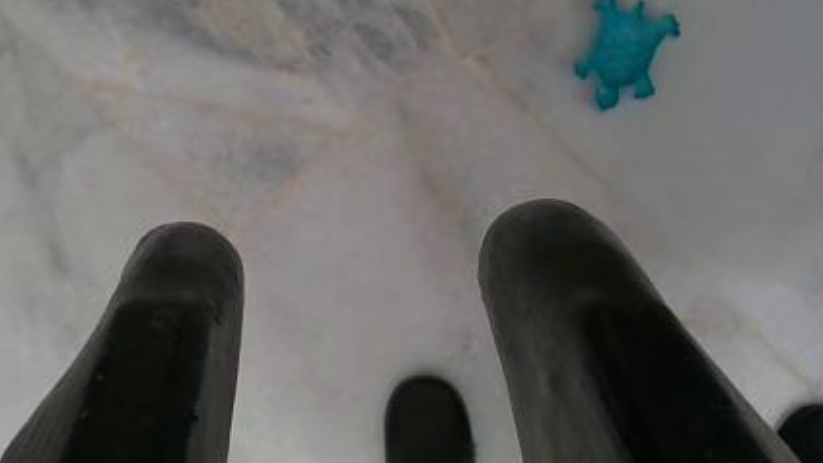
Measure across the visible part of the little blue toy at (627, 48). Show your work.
True span ≈ 9.1 cm
Edges: (609, 108), (642, 0)
Apparent span = sqrt((642 - 609)^2 + (108 - 0)^2) = 113 px
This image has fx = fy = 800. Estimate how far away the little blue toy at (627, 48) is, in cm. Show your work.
Depth = focal length * true span / apparent span = 800 * 9.1 / 113 = 64.4 cm
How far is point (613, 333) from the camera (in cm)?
7.1
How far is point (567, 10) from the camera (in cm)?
64.8
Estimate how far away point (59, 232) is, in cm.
67.7
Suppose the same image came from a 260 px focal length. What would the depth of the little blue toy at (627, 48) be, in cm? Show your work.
Depth = focal length * true span / apparent span = 260 * 9.1 / 113 = 20.9 cm
